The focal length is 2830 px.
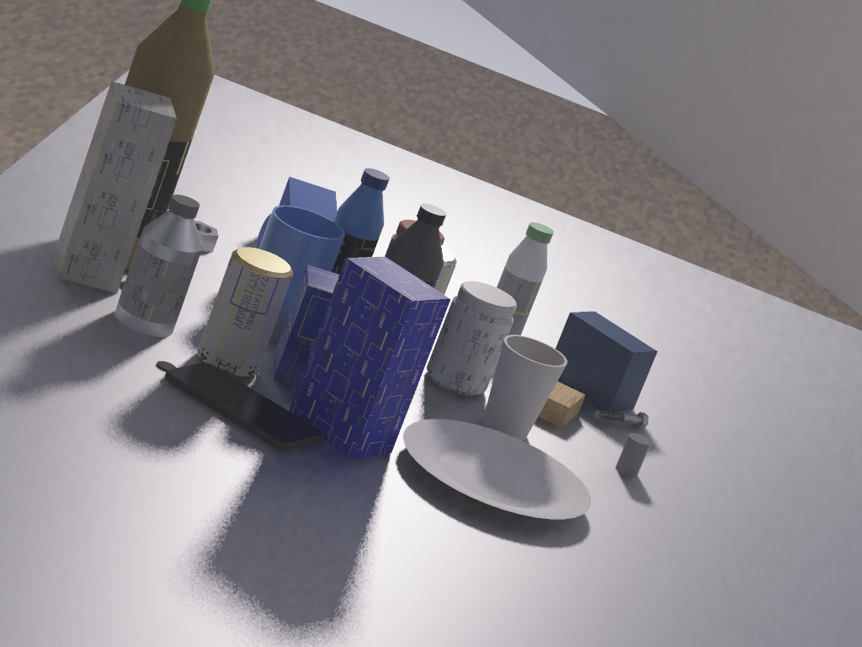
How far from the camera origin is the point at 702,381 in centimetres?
344.0

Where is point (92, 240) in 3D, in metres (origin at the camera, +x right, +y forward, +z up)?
(-0.357, 2.988, 0.087)

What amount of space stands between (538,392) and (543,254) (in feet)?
0.987

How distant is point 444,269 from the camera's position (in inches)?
123.91

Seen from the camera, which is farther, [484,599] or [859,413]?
[859,413]

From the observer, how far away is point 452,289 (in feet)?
11.237

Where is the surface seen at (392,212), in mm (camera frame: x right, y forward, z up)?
(-49, 3621, 141)

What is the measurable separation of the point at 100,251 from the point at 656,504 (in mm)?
646

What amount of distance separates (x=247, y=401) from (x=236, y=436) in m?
0.078

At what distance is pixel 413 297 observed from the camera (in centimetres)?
278.3

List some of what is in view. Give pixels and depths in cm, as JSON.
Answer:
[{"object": "jar", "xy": [471, 339], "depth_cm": 307.6}, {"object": "box", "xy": [114, 187], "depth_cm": 296.9}]

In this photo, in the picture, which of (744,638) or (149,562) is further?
(744,638)

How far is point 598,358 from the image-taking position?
3.227 m

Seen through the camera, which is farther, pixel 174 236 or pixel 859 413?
pixel 859 413

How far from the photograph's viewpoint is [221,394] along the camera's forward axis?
2.841 meters

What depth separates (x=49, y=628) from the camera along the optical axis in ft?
7.497

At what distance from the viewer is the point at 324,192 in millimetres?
3348

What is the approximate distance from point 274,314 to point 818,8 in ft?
13.838
